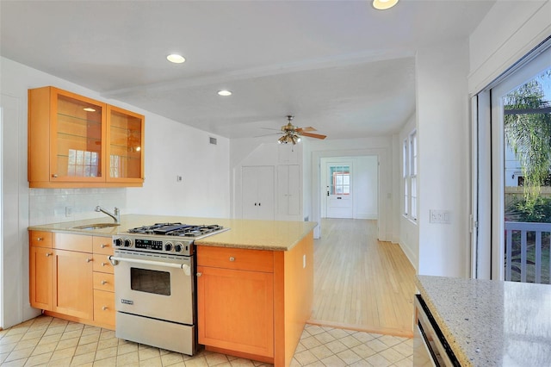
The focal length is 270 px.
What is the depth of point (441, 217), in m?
2.061
